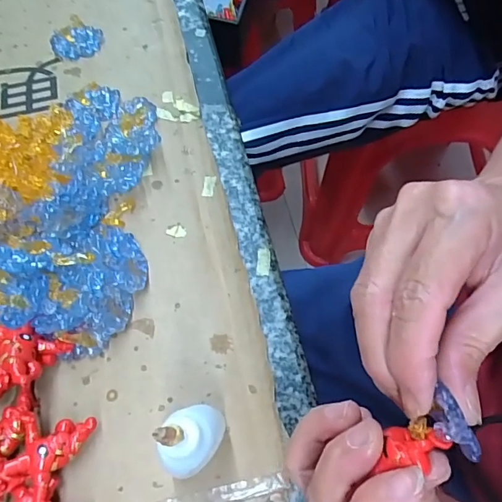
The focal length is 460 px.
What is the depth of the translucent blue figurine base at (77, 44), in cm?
35.3
